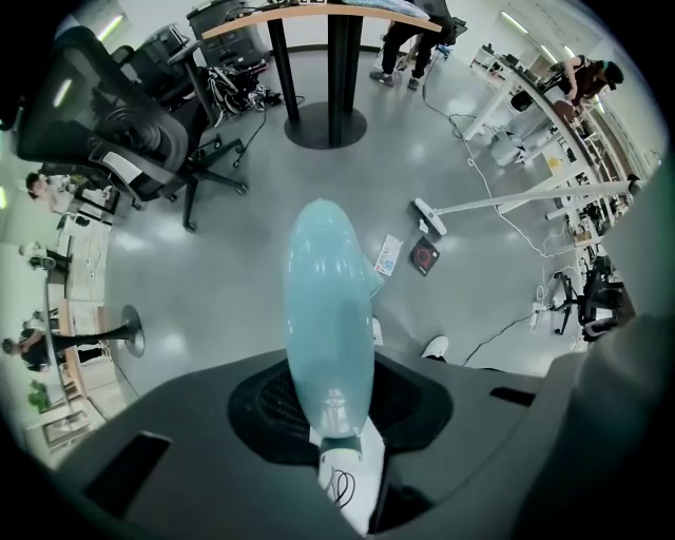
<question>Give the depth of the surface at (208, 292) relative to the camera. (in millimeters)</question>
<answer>Around 766 mm</answer>
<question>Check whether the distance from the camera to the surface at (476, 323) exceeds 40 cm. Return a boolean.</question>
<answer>True</answer>
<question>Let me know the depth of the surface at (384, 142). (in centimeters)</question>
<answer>Around 89.0 cm</answer>
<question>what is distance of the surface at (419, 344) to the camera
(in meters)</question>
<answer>Around 0.763 m</answer>
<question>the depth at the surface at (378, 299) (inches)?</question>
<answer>Around 30.7 in</answer>
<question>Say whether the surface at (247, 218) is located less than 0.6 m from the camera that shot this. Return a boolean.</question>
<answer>False</answer>
